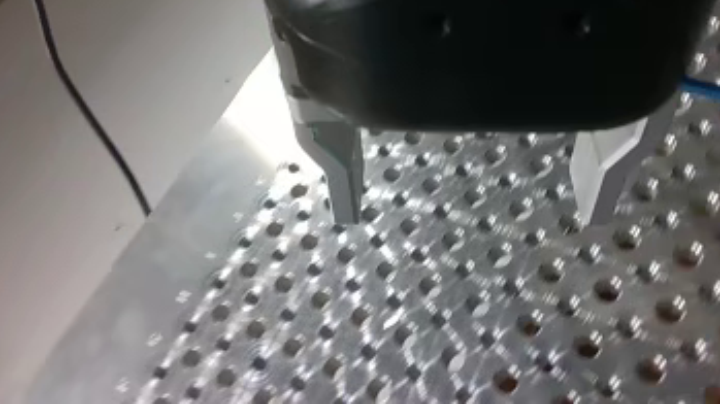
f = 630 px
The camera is 20.7 cm above the table.
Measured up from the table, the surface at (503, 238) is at 0.0 cm.
